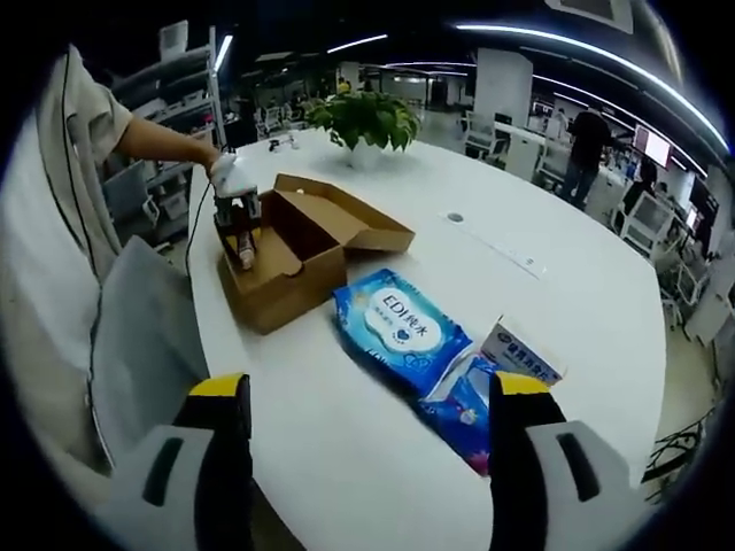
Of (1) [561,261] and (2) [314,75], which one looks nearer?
(1) [561,261]

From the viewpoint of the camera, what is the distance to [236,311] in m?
0.360

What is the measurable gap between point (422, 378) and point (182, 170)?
2645mm

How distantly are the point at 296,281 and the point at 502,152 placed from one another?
343.3 cm

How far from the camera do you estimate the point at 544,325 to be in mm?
320

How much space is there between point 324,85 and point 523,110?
4.895 metres

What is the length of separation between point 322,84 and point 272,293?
22.462 ft

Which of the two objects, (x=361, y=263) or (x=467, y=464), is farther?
(x=361, y=263)

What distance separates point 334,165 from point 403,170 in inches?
10.56

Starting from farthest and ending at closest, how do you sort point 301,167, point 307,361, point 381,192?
point 301,167 > point 381,192 > point 307,361

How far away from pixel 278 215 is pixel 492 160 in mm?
3305

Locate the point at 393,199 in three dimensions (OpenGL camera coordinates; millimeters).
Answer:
(68, 197, -638)

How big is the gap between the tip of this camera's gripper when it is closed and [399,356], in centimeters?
15.1

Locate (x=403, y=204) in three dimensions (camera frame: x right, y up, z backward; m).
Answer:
(0.092, 0.174, -0.612)

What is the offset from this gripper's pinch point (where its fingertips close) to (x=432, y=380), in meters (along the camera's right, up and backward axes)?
(0.060, -0.067, -0.116)

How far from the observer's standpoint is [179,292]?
38.6 centimetres

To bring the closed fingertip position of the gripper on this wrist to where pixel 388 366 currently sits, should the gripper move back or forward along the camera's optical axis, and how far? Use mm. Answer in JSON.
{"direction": "forward", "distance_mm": 132}

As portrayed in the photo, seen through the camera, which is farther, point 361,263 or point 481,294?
point 361,263

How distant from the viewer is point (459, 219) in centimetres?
55.8

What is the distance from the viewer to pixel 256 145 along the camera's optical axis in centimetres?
141.7

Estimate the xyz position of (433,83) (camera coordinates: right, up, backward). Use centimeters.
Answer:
(162.6, 469.9, -452.7)

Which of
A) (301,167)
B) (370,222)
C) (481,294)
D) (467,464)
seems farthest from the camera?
(301,167)

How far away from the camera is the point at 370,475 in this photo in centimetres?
18.9

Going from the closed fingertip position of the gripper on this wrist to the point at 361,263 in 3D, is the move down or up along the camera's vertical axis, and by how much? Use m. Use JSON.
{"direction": "up", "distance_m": 0.070}

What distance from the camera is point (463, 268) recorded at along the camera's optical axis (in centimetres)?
42.9

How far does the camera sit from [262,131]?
4.674m

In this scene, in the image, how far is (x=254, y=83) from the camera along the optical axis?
4.082m
